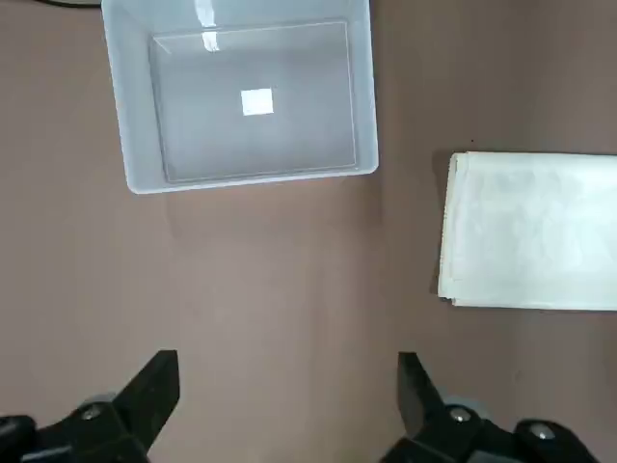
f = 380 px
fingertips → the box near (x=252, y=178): 37cm
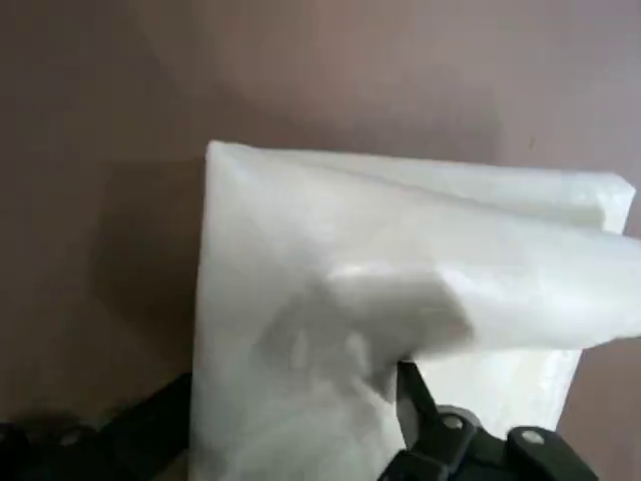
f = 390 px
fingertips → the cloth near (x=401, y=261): 6cm
